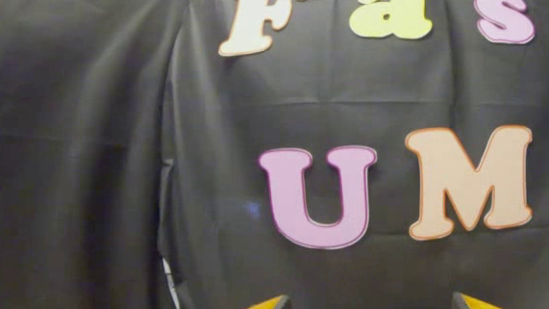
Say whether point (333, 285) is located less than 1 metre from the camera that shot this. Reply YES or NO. YES
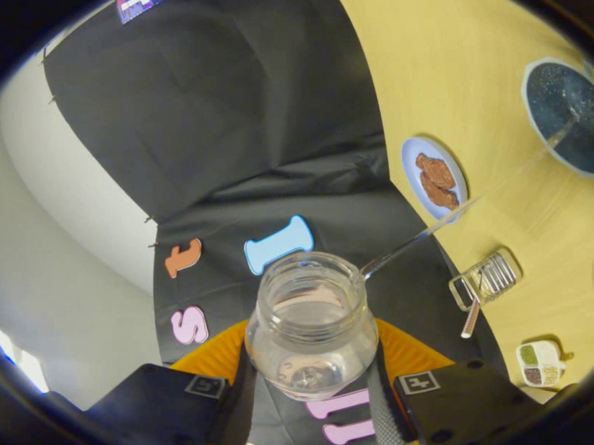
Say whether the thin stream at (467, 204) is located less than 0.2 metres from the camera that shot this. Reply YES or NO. NO
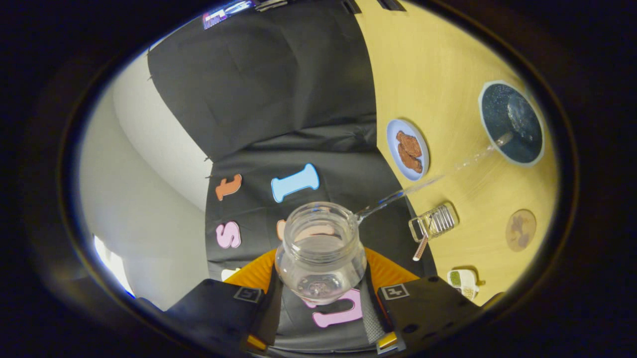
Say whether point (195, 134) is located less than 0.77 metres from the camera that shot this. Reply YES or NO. NO
